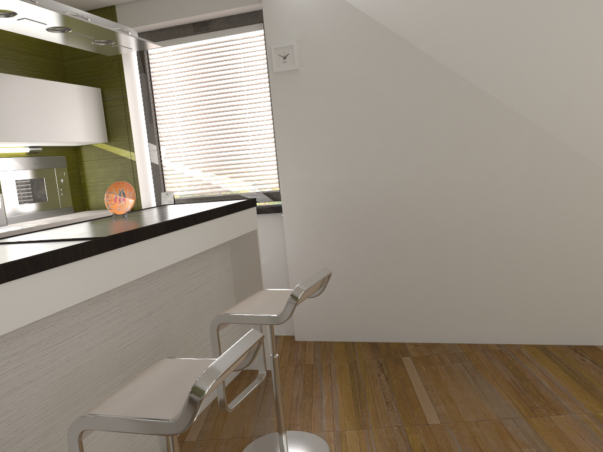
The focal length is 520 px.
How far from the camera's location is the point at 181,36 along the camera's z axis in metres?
4.13

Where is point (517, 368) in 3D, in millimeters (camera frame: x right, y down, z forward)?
(1281, 848, 3099)

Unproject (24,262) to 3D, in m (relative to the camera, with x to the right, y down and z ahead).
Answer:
(-0.82, 0.11, 1.55)

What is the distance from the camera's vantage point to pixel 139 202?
14.0 ft

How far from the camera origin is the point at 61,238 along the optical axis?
2.06m

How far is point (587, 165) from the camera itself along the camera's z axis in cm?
319

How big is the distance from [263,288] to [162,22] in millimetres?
2214

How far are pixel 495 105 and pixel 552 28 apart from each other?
21.0 inches

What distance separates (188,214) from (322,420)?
126cm

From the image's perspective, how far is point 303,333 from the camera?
3.90 m

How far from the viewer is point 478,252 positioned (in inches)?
136

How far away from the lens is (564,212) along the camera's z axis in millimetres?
3266

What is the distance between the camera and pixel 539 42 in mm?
3164

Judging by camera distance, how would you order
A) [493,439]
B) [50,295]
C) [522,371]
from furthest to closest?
[522,371]
[493,439]
[50,295]

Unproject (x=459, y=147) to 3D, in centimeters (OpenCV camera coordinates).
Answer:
(103, -51, 339)

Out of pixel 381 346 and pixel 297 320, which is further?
pixel 297 320

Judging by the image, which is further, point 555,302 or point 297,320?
point 297,320

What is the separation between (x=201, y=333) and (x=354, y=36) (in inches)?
84.6

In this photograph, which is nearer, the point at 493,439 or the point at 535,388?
the point at 493,439

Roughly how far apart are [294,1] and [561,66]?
1.76 meters

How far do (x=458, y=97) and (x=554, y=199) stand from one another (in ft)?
2.88

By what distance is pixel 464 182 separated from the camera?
11.2ft

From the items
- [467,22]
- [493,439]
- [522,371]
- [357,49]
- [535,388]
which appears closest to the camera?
[493,439]
